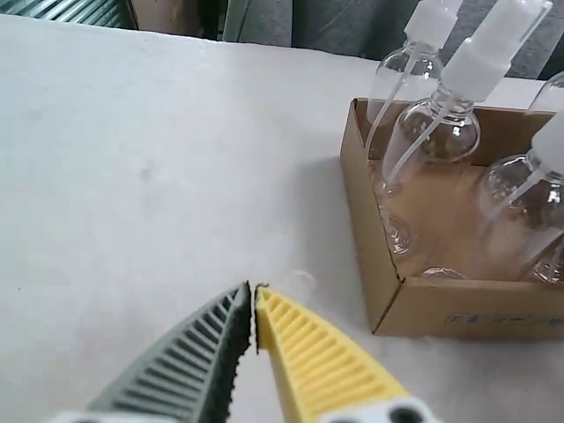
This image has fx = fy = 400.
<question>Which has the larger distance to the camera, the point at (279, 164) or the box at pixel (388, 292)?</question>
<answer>The point at (279, 164).</answer>
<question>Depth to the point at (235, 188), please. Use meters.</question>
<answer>0.275 meters.</answer>
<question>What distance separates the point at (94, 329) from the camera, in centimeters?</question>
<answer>19.9 centimeters.</answer>
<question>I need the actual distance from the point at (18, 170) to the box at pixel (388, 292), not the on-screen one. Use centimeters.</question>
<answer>25.1 centimeters.</answer>
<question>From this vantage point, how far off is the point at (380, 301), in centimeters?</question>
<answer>19.4 centimeters.</answer>
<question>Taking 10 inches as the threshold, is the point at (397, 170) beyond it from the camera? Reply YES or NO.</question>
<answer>NO.</answer>
